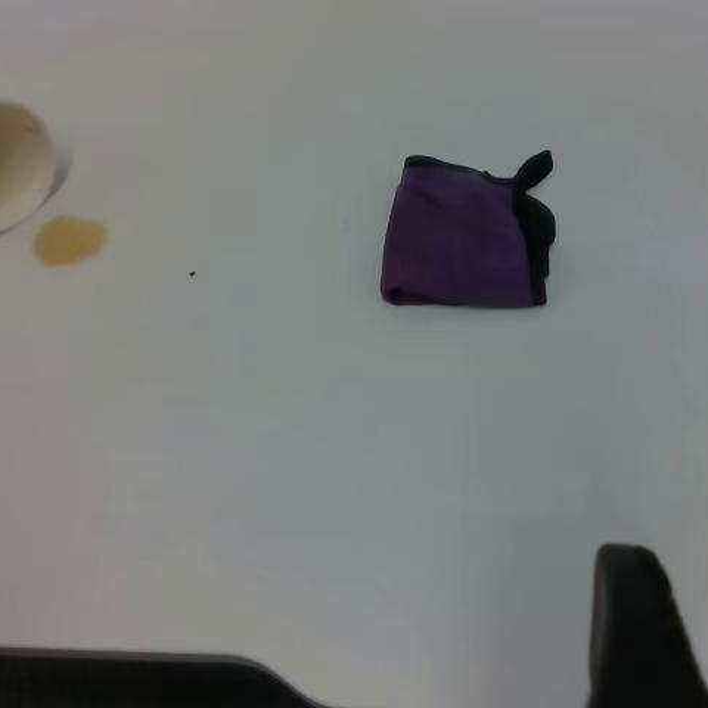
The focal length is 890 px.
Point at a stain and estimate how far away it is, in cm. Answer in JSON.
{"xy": [70, 239], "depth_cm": 61.9}
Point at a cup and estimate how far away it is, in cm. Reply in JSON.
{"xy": [14, 155], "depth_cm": 64.0}
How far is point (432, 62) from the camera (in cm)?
72.4
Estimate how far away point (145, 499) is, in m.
0.52
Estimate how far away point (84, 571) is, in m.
0.49
